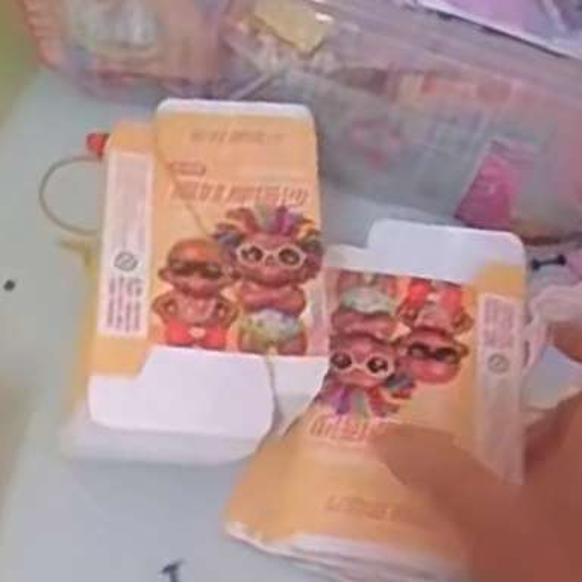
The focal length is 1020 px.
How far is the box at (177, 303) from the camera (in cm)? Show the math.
Opposite edges: (191, 99), (191, 464)
True size: about 13.9 cm
Apparent size = 464 - 99 = 365 px
Distance = focal length * true size / apparent size = 1020 * 13.9 / 365 = 38.8 cm
